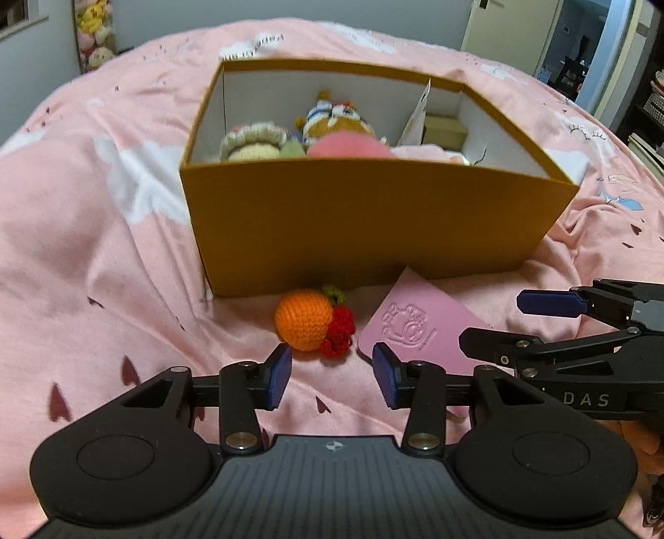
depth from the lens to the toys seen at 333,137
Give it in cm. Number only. 19.1
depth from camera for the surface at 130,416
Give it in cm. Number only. 5.9
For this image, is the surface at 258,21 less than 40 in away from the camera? yes
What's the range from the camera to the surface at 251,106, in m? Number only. 0.302
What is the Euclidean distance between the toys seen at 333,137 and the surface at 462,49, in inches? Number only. 89.5
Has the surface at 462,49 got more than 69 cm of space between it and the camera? yes
